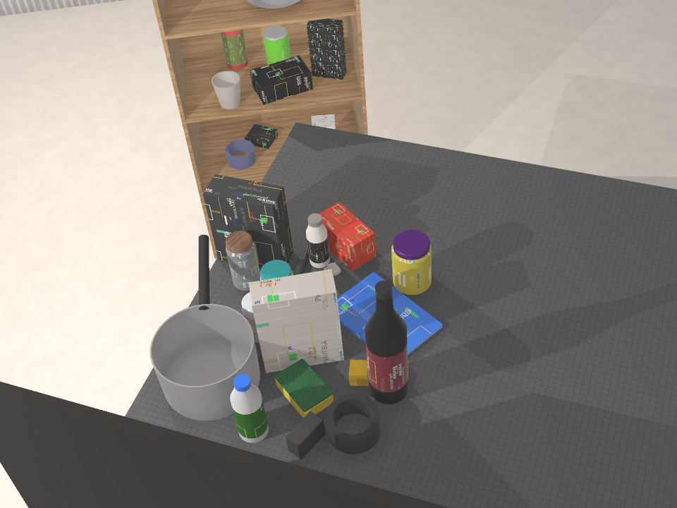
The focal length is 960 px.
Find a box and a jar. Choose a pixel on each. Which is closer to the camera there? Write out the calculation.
Box: at (305, 435), depth ≈ 176.1 cm
Jar: at (242, 259), depth ≈ 199.9 cm
Compare the depths: 176.1 < 199.9
Closer: box
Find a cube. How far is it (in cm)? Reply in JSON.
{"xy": [358, 372], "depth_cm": 186.4}
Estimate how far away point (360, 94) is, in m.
2.802
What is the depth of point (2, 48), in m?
4.135
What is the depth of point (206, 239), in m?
1.993
